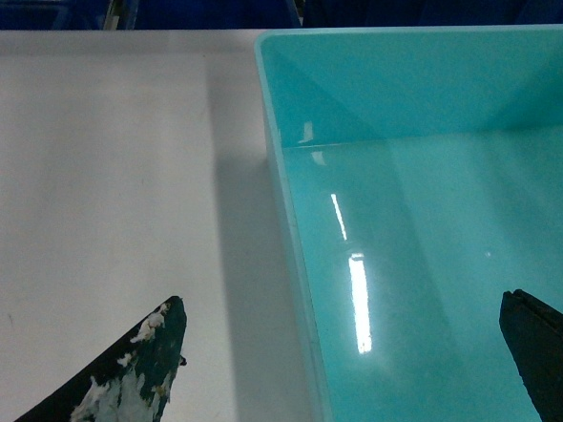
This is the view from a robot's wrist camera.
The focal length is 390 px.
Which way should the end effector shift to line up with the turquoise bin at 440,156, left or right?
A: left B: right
B: right
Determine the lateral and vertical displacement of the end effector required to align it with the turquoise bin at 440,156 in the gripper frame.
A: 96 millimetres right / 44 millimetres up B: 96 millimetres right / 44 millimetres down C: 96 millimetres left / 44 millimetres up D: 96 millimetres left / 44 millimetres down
B: 96 millimetres right / 44 millimetres down
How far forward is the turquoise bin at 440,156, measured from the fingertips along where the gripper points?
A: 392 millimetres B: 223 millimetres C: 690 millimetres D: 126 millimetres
B: 223 millimetres
